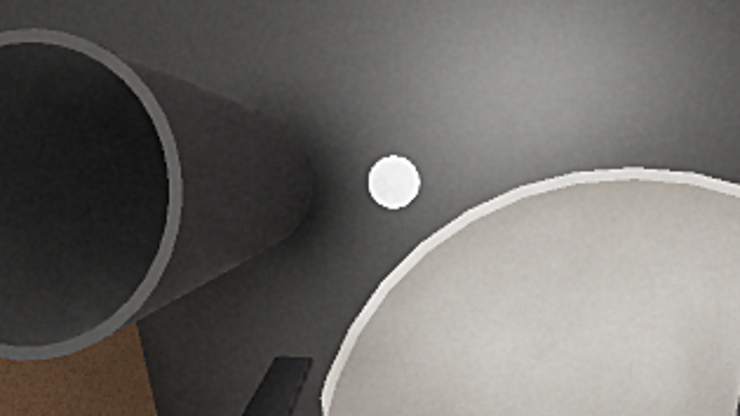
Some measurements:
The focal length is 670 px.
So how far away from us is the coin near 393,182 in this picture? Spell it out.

ten inches

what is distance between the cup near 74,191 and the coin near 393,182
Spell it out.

four inches

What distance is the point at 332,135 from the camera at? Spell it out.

ten inches

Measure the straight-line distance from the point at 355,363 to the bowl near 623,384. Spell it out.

four inches

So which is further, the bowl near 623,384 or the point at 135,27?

the point at 135,27

